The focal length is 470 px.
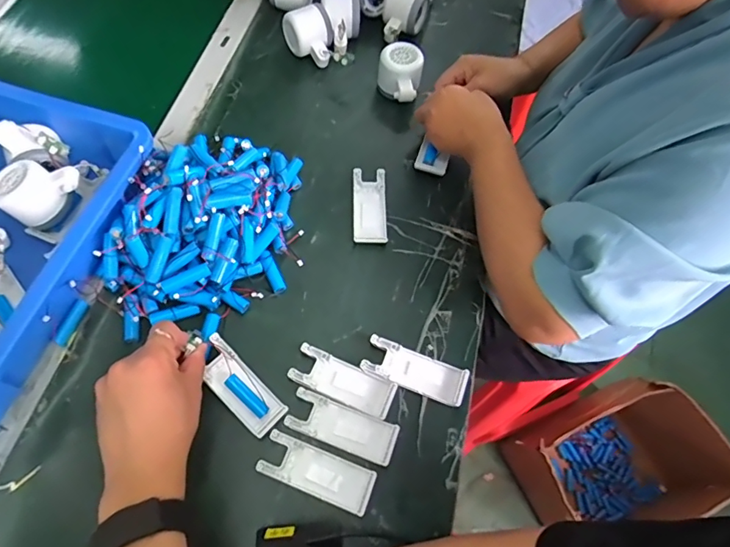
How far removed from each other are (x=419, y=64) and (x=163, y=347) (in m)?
0.494

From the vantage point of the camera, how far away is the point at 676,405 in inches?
42.38

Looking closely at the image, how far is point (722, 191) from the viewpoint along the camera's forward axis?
0.351 m

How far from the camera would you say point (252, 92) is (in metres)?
0.653

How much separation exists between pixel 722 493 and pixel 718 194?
1.050 meters

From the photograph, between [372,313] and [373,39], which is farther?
[373,39]

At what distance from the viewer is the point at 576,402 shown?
111.2cm

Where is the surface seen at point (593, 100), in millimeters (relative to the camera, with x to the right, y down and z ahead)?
(233, -178, 492)

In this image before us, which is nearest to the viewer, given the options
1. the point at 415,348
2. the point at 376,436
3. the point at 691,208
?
the point at 691,208

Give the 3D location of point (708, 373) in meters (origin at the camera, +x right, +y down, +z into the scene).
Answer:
(0.979, 0.287, 1.384)

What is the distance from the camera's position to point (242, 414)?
1.466 feet

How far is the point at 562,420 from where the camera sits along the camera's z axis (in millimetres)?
1090

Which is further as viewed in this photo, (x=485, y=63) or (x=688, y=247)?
(x=485, y=63)

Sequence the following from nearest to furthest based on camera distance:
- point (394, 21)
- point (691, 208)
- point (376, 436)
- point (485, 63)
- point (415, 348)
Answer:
point (691, 208), point (376, 436), point (415, 348), point (485, 63), point (394, 21)

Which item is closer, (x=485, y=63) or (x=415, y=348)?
(x=415, y=348)

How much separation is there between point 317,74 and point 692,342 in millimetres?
1367

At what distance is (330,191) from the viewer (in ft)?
1.933

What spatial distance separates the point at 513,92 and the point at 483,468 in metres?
0.937

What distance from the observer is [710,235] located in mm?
374

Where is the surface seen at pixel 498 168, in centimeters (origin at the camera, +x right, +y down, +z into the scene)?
(14.0, -11.1, 50.0)

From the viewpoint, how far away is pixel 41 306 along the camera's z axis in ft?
1.384

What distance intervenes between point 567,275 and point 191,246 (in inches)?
14.37

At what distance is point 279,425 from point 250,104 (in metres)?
0.430
